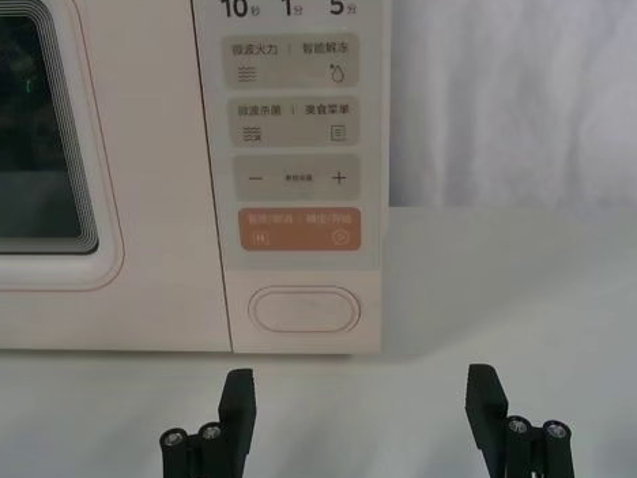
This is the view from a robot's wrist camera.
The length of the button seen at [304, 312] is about 0.06 m.
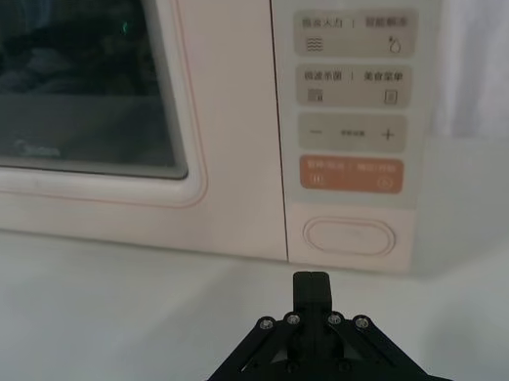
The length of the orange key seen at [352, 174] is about 0.06 m.
